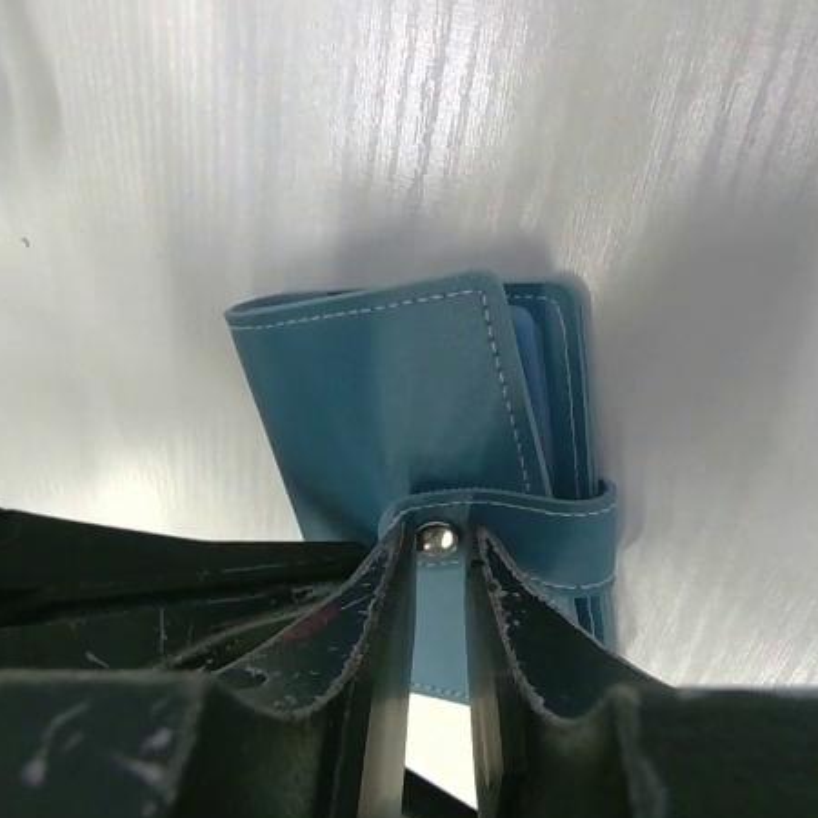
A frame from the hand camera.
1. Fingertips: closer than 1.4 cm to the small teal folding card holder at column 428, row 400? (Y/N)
N.
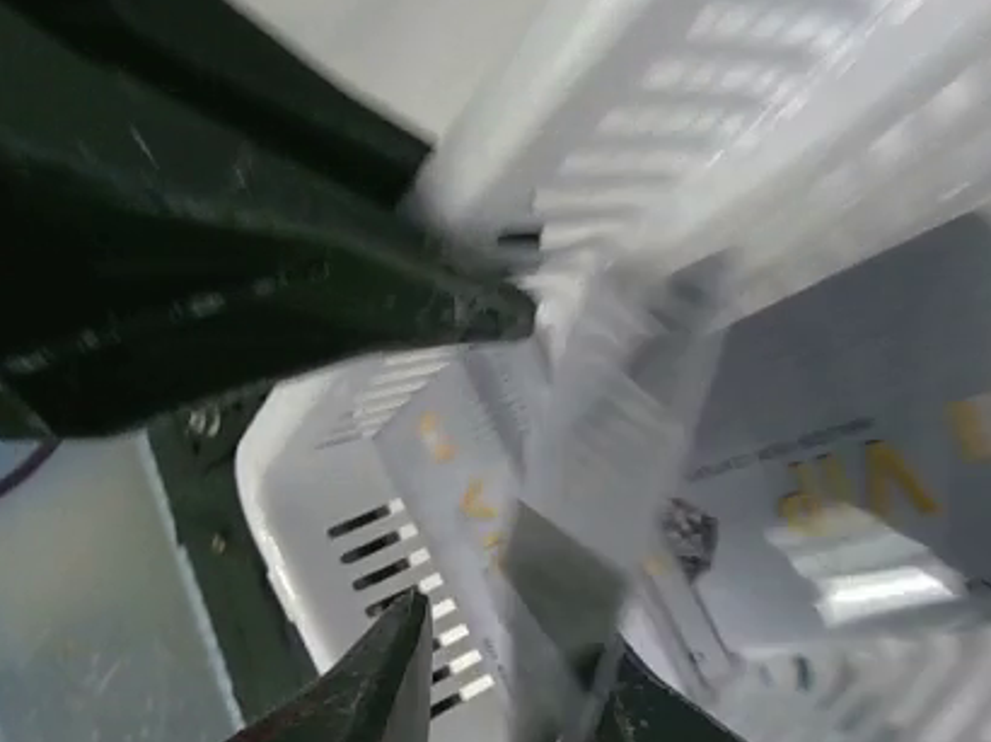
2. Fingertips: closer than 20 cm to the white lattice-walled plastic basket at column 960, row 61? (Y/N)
Y.
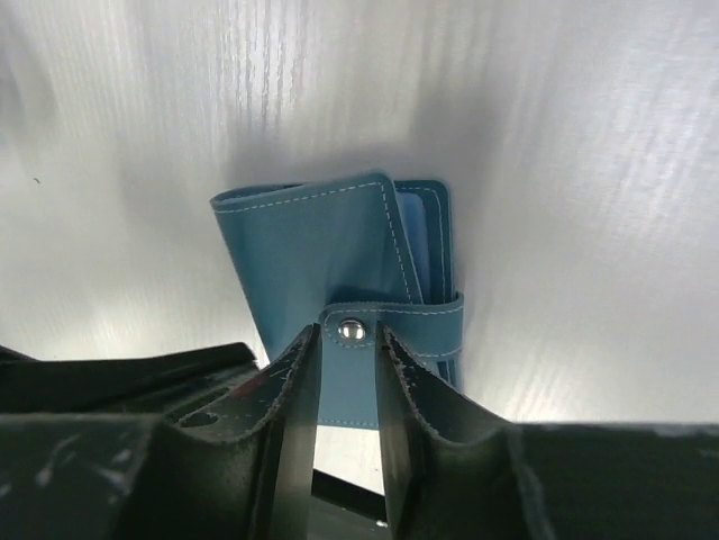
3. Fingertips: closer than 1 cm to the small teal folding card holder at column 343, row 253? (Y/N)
N.
